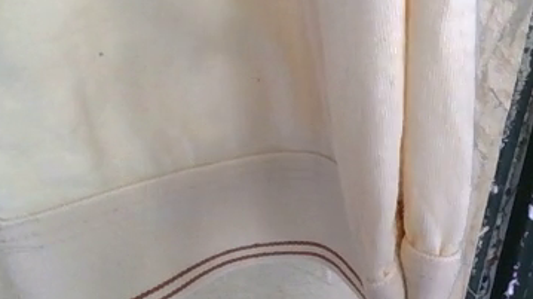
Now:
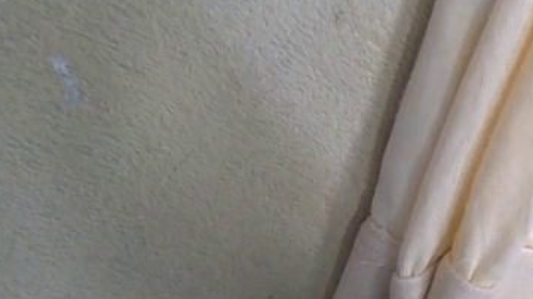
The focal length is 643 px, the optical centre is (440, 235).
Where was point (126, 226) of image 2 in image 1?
out of view
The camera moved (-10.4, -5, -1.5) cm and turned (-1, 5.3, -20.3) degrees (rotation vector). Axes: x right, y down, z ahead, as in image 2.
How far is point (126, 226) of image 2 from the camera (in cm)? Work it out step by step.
In image 1: out of view, so can't triangulate
Depth ~ 11.3 cm
